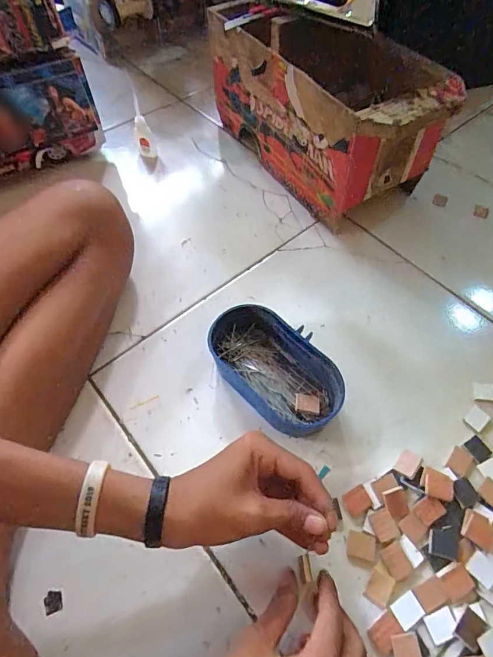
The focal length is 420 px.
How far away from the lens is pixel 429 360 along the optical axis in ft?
1.555

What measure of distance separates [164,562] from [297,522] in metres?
0.135

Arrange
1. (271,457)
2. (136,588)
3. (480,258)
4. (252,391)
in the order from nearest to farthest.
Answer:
(271,457) < (136,588) < (252,391) < (480,258)

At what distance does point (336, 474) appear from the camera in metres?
0.415

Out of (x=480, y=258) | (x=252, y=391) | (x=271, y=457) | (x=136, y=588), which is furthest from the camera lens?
(x=480, y=258)

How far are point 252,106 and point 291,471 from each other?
52.1 cm

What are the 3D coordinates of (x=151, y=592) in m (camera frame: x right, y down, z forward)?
(-0.079, 0.222, 0.377)

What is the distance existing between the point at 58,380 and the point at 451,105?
528 millimetres

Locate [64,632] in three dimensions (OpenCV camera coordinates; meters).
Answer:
(-0.147, 0.247, 0.371)

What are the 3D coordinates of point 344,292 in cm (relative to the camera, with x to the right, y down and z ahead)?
(12.6, -4.7, 52.6)

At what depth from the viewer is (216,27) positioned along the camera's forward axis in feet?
2.048

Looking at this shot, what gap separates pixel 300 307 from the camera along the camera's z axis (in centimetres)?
50.5

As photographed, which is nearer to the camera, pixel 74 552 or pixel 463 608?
pixel 463 608

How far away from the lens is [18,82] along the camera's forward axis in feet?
1.770

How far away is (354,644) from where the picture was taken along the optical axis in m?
0.316

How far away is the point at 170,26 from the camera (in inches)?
31.85

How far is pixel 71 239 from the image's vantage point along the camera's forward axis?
1.473ft

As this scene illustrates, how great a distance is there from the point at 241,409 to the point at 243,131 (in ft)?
1.554

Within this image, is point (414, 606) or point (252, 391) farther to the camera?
point (252, 391)

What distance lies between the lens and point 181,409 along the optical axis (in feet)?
1.486

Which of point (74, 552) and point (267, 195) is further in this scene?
point (267, 195)

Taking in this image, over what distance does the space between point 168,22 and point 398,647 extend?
101.6cm

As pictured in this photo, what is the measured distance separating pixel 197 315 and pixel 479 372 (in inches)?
12.96
